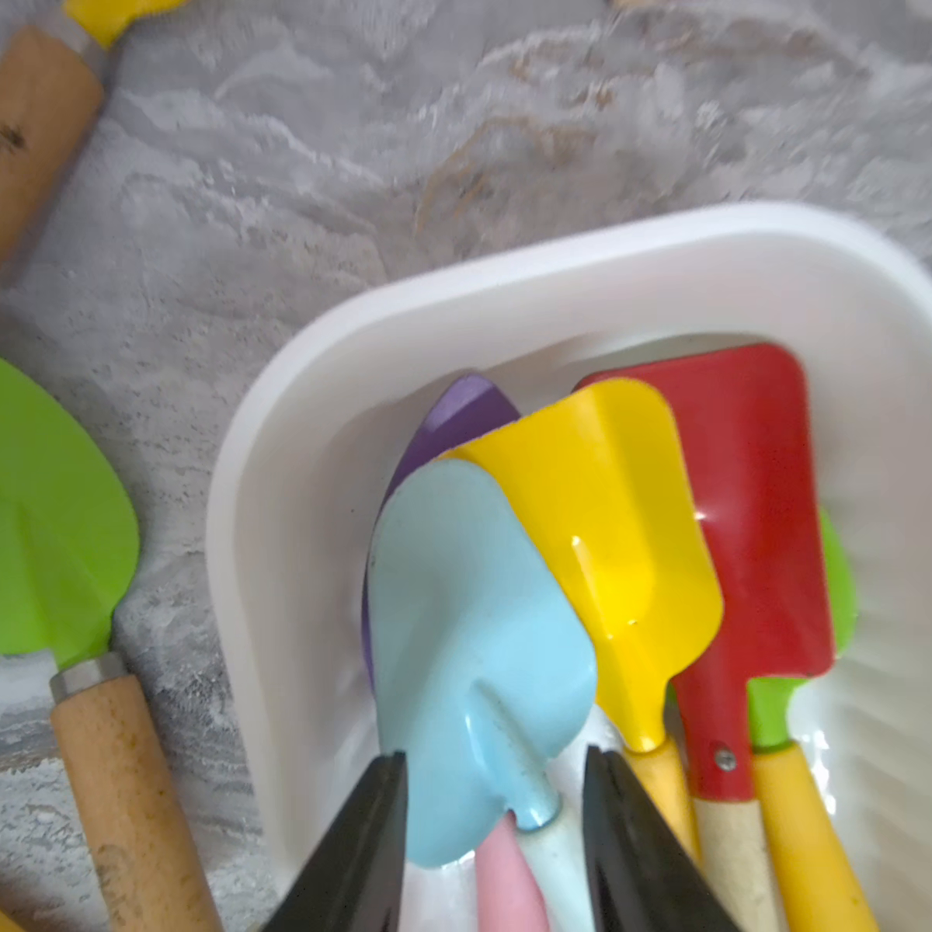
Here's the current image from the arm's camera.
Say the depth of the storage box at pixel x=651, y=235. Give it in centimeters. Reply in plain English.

The estimated depth of the storage box at pixel x=651, y=235 from the camera is 10.1 cm.

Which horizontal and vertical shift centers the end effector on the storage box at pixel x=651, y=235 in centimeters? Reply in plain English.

In the wrist camera view, aligning the jaws with the storage box at pixel x=651, y=235 takes a move of 3.0 cm to the right and 8.1 cm up.

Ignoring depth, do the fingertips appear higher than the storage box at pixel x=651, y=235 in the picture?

No.

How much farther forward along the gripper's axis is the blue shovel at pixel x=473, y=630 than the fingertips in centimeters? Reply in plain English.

The blue shovel at pixel x=473, y=630 lies ahead of the gripper tips, along the gripper axis, by 3.5 cm.

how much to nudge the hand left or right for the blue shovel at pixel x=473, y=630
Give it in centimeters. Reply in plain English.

The left-right offset of the blue shovel at pixel x=473, y=630 with respect to the end effector is 0.5 cm to the left.

